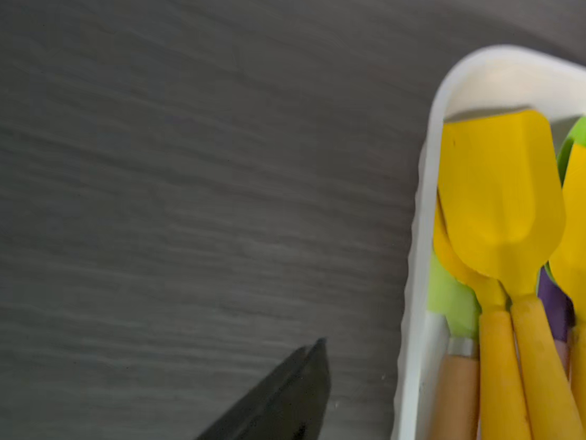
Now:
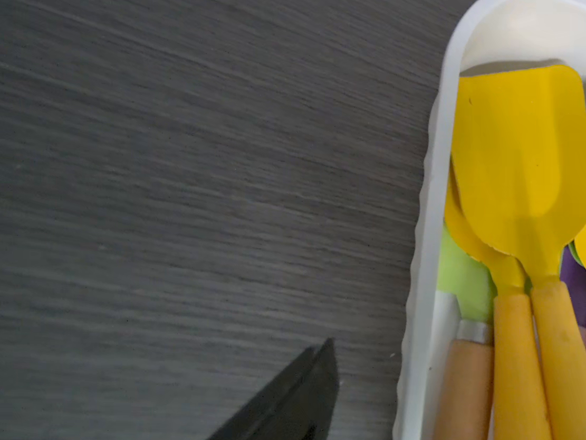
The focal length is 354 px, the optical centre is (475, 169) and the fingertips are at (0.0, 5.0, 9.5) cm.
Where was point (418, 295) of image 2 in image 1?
[412, 314]
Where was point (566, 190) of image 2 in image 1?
[539, 219]
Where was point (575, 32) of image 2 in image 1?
[543, 83]
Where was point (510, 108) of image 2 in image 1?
[489, 148]
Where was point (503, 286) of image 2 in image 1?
[487, 304]
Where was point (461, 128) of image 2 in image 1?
[446, 166]
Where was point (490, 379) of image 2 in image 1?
[477, 389]
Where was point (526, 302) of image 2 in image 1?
[507, 318]
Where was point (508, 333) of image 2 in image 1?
[491, 346]
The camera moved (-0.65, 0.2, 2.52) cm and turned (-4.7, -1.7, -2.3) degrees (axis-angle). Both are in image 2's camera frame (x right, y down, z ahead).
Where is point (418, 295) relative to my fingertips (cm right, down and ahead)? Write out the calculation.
Match in image 1: (412, 314)
Lens distortion: small, but non-square pixels can throw off triangulation
Estimated depth ≈ 10.8 cm
Right of the camera ≈ -1.7 cm
Down from the camera ≈ 3.6 cm
From the fingertips = (right, down, depth) − fingertips = (-1.7, 3.6, 10.8) − (0.0, 5.0, 9.5) = (-1.7, -1.4, 1.3) cm
Between the fingers? no
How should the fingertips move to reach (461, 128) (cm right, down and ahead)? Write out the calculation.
Match in image 1: (446, 166)
Lens distortion: small, but non-square pixels can throw off triangulation
Estimated depth ≈ 15.5 cm
Right of the camera = (x − centre x) × depth / focal length = (461 − 475) × 15.5 / 354 = -0.6 cm
Down from the camera = (y − centre y) × depth / focal length = (128 − 169) × 15.5 / 354 = -1.8 cm
From the fingertips = (right, down, depth) − fingertips = (-0.6, -1.8, 15.5) − (0.0, 5.0, 9.5) = (-0.6, -6.8, 6.0) cm
Between the fingers? no
